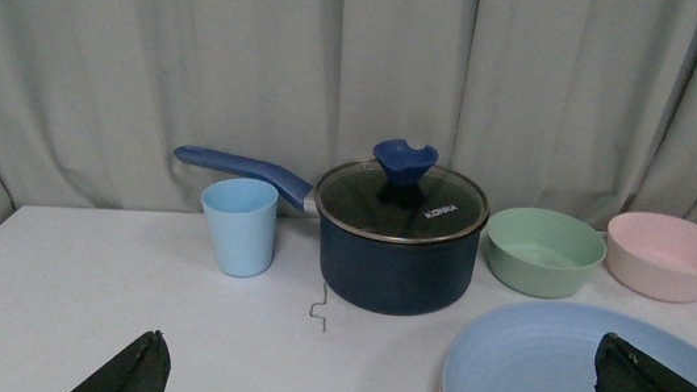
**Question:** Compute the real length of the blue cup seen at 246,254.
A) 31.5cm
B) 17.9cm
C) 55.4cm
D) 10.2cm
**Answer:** D) 10.2cm

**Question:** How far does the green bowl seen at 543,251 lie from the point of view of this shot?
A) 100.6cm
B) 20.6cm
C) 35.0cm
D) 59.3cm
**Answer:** D) 59.3cm

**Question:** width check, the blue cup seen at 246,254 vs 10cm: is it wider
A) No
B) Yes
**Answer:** A) No

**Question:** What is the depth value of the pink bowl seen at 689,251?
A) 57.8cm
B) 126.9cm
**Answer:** A) 57.8cm

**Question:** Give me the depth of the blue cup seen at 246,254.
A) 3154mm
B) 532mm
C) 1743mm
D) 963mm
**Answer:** B) 532mm

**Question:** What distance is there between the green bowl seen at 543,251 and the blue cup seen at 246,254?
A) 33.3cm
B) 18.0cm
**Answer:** A) 33.3cm

